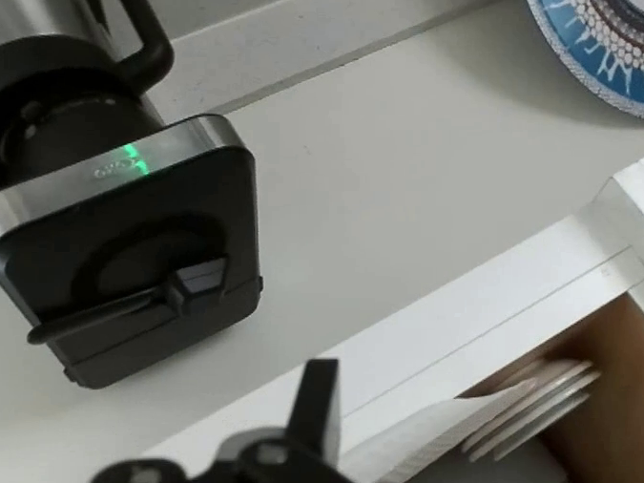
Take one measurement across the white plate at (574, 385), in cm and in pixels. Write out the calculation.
Actual size ~ 8.3 cm
Edges: (468, 457), (593, 371)
Apparent size = sqrt((593 - 468)**2 + (457 - 371)**2) = 152 px
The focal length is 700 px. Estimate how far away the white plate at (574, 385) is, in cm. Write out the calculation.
Depth = focal length * actual size / apparent size = 700 * 8.3 / 152 = 38.2 cm
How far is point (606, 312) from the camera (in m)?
0.383
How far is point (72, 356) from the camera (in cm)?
52.7
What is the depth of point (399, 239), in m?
0.748
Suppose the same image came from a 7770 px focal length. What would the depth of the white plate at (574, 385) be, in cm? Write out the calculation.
Depth = focal length * actual size / apparent size = 7770 * 8.3 / 152 = 424.3 cm
